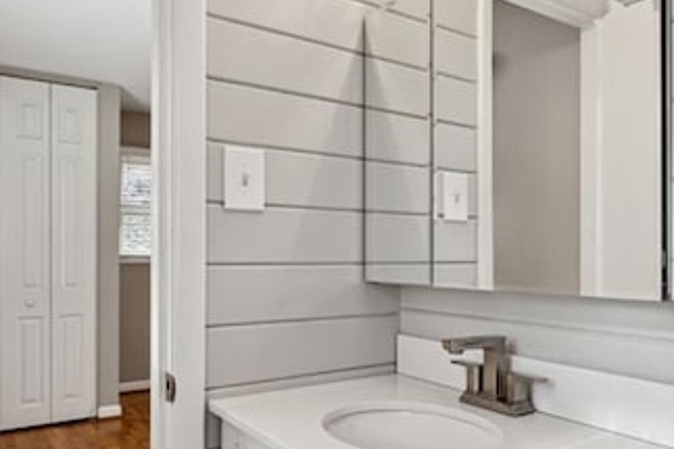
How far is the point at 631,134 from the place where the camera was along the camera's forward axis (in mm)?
996

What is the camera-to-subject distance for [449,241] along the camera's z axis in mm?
1373

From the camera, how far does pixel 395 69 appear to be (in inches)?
59.2

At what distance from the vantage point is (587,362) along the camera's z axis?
3.60ft

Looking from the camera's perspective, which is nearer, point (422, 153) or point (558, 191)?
point (558, 191)

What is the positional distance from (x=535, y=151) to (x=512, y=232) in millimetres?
170

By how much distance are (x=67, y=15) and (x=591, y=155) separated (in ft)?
9.96

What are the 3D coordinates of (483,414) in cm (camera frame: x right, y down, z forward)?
(29, 38, 118)

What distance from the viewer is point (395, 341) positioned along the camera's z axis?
1606 mm

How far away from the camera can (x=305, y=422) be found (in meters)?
1.16

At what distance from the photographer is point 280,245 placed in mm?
1442

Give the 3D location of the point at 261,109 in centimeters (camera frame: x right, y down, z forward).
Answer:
(-16, -25, 142)

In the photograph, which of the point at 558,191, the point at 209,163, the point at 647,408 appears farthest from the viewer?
the point at 209,163

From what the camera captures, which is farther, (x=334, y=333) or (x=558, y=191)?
(x=334, y=333)

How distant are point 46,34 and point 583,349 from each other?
3.46 m

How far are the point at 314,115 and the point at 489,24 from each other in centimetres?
45

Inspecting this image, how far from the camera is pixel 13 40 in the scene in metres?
3.75

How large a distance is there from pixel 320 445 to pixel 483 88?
80cm

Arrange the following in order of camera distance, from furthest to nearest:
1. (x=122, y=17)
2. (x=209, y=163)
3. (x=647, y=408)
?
(x=122, y=17)
(x=209, y=163)
(x=647, y=408)

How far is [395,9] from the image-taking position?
1.51 metres

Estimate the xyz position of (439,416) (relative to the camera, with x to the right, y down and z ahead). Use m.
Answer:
(0.22, 0.40, 1.26)

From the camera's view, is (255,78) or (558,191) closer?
(558,191)

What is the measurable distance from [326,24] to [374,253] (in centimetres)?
56
